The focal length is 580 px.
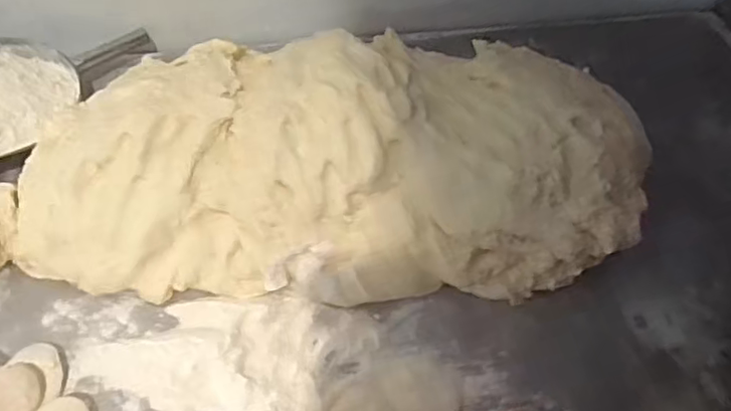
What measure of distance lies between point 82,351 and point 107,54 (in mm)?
362

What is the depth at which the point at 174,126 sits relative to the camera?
0.56m

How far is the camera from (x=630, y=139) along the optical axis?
62.3 cm

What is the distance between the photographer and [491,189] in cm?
55.2

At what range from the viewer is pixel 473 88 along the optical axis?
24.09 inches

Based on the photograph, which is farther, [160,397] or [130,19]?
[130,19]

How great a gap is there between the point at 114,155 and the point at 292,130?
0.576ft

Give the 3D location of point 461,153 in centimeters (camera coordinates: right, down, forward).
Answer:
(9.2, -5.1, 56.4)

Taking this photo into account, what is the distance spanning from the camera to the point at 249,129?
1.857ft

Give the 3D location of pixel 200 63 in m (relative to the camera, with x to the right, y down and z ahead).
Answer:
(-0.181, -0.155, 0.619)

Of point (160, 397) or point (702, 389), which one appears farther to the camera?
point (702, 389)

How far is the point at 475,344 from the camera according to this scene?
59.3 centimetres

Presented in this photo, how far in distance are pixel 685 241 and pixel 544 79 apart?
0.25 m

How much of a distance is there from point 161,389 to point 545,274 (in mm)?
386

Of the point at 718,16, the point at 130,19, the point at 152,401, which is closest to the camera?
the point at 152,401

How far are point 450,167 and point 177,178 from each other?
265 mm

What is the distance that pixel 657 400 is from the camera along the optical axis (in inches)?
23.25

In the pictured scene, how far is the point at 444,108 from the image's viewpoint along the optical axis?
590mm

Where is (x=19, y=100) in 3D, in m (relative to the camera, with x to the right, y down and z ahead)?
(-0.376, -0.114, 0.609)

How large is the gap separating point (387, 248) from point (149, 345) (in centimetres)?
24.3

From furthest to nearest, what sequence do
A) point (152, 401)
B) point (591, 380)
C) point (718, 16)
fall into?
point (718, 16)
point (591, 380)
point (152, 401)

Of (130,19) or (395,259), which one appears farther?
(130,19)

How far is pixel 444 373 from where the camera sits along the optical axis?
57.4 cm
